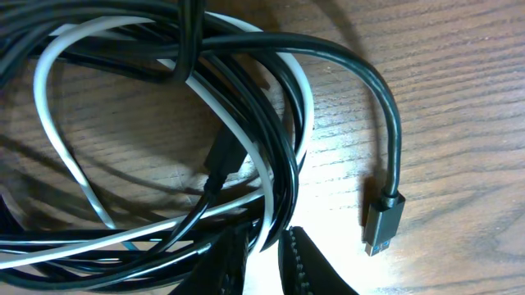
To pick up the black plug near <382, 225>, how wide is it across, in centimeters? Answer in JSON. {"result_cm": 1.5}
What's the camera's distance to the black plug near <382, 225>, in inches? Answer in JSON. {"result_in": 4.9}
